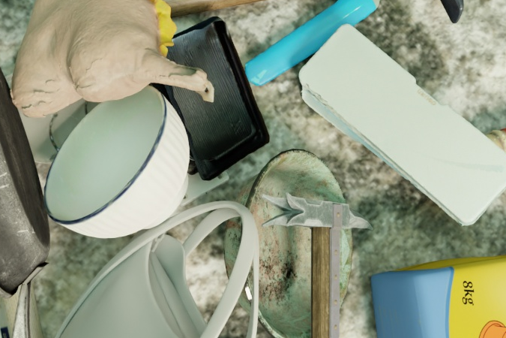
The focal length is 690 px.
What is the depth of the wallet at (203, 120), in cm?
57.0
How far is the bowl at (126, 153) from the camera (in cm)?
50.5
